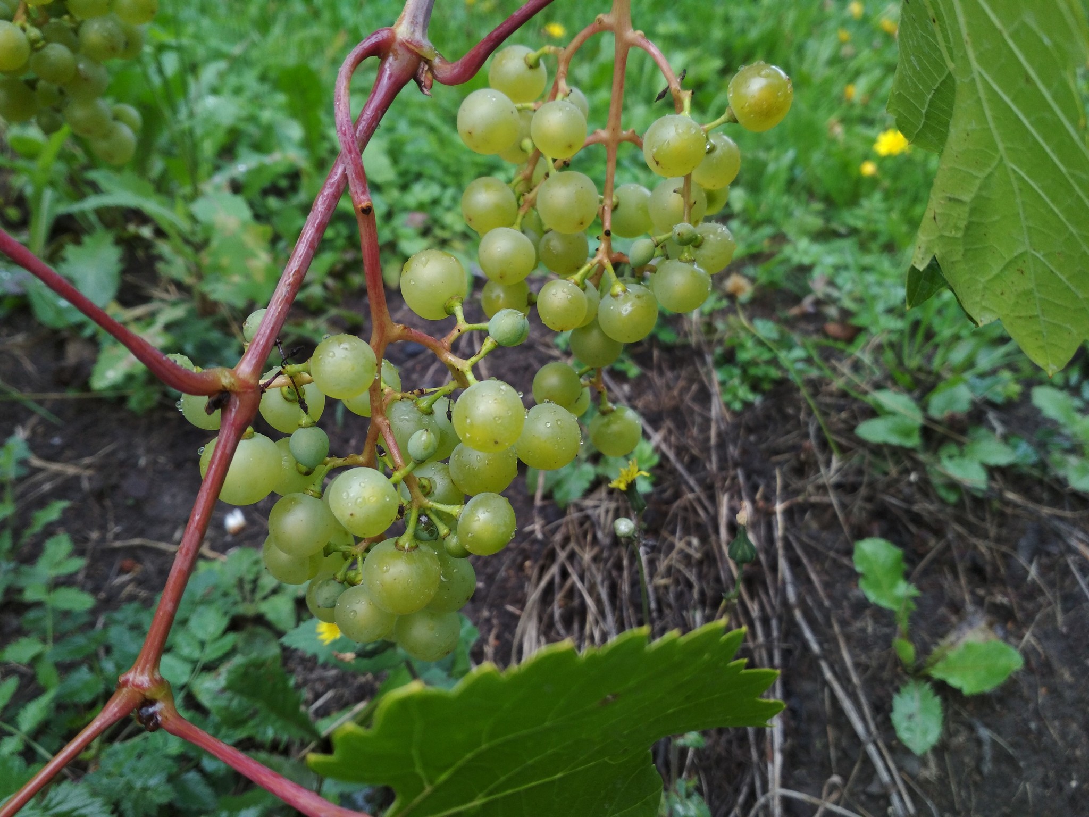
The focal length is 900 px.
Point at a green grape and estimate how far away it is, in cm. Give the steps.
Position in the image: (247, 469)
Opposite edges: (201, 478), (281, 458)
Span in the image = sqrt((281 - 201)^2 + (478 - 458)^2) = 82 px
True span: about 1.7 cm
Distance = focal length * true span / span in the image = 900 * 1.7 / 82 = 18.7 cm
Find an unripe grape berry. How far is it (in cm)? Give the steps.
Position in the image: (433, 282)
Opposite edges: (418, 314), (445, 253)
Span in the image = sqrt((445 - 418)^2 + (314 - 253)^2) = 67 px
True span: about 1.5 cm
Distance = focal length * true span / span in the image = 900 * 1.5 / 67 = 20.1 cm
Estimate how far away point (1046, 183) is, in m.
0.17
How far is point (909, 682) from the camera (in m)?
0.35
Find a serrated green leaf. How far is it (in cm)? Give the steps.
Position in the image: (978, 666)
Opposite edges: (931, 674), (1023, 658)
Span in the image = sqrt((1023 - 931)^2 + (674 - 658)^2) = 93 px
True span: about 3.5 cm
Distance = focal length * true span / span in the image = 900 * 3.5 / 93 = 33.9 cm
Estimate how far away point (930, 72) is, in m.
0.19
